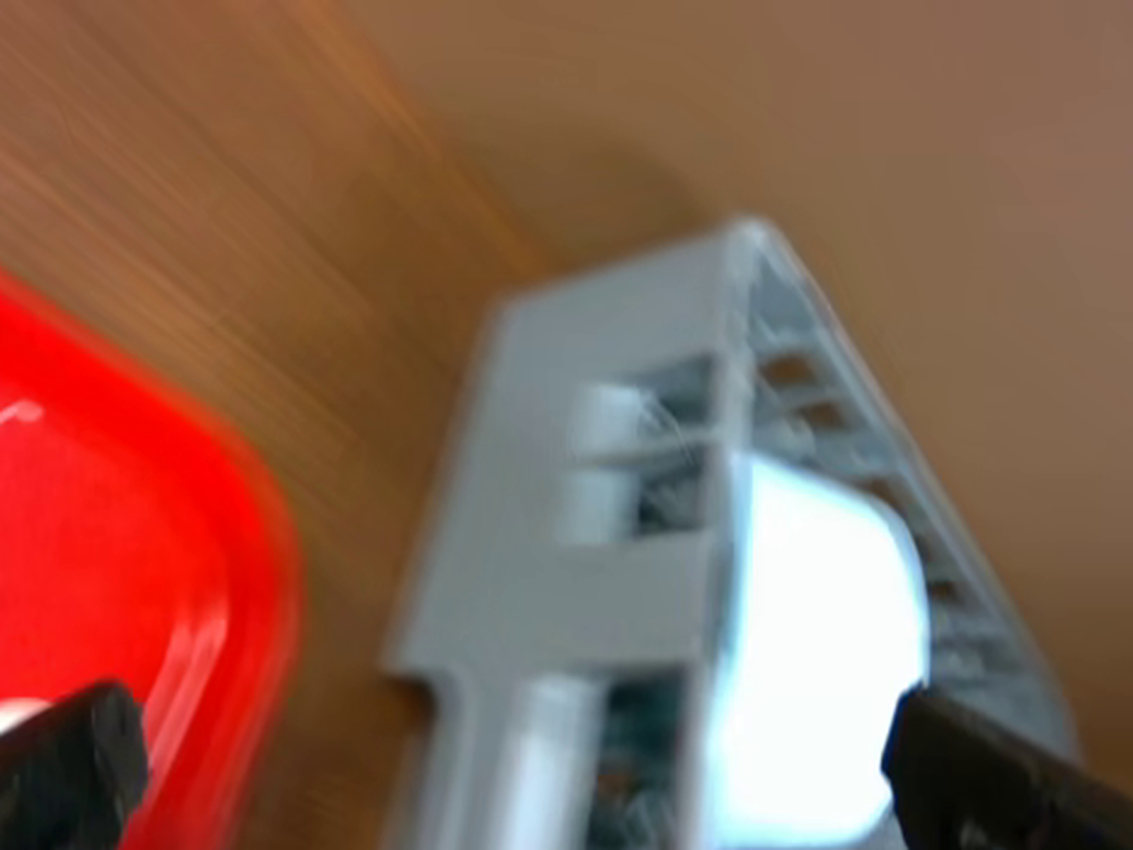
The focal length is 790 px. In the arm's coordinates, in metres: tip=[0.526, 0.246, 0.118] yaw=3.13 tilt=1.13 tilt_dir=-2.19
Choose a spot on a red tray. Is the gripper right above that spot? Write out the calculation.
Red tray: at (81, 558)
Spot straight below the gripper: (78, 736)
Error right in the image ≈ -0.008 m
Error up in the image ≈ 0.037 m
Image right, in the arm's axes = (cos(yaw), sin(yaw)) = (cos(3.13), sin(3.13)) = (-1.000, 0.012)
Image up, in the arm's axes = (-sin(yaw), cos(yaw)) = (-0.012, -1.000)
Move = error right × image right + error up × image up = -0.008 × (-1.000, 0.012) + 0.037 × (-0.012, -1.000) = (0.008, -0.037) m
Goal = tip + move = (0.526, 0.246) + (0.008, -0.037) = (0.534, 0.209) m
Distance to move = √(0.008² + (-0.037)²) = 0.038 m
Lined up (within 0.02 m)? 0.038 ≥ 0.02, so no
